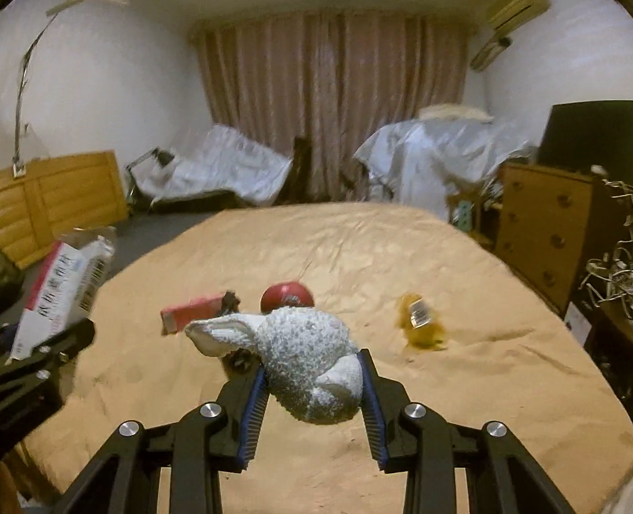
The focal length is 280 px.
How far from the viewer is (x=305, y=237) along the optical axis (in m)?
0.90

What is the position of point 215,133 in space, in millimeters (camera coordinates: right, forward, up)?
(-936, 2313, 1174)

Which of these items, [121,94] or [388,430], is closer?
[388,430]

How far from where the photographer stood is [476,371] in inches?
11.05

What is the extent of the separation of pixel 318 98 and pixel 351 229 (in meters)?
1.94

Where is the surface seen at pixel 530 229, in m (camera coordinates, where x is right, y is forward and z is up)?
(1.136, 1.165, 0.177)

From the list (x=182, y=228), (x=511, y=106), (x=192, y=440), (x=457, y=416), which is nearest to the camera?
(x=192, y=440)

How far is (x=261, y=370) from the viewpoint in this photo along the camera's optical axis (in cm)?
10.0

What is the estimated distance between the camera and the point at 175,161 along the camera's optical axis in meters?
1.95

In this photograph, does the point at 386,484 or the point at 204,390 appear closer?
the point at 386,484

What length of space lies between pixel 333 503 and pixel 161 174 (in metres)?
2.26

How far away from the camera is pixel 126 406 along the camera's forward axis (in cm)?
24.6

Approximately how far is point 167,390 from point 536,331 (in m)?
0.54

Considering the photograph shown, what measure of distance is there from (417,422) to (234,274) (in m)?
0.62

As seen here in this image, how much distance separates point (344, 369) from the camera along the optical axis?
9.9 cm

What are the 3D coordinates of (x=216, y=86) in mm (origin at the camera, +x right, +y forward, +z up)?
(-1019, 2357, 1790)

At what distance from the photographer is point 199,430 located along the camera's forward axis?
6.1 cm

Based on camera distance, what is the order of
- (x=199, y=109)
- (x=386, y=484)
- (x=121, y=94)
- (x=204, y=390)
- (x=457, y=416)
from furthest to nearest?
(x=199, y=109) → (x=121, y=94) → (x=204, y=390) → (x=457, y=416) → (x=386, y=484)

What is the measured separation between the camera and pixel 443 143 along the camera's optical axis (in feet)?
5.74

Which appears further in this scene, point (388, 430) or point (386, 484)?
point (386, 484)

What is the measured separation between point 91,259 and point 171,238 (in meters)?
1.02

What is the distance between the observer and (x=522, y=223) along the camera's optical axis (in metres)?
1.25

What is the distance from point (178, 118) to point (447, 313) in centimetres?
285.6
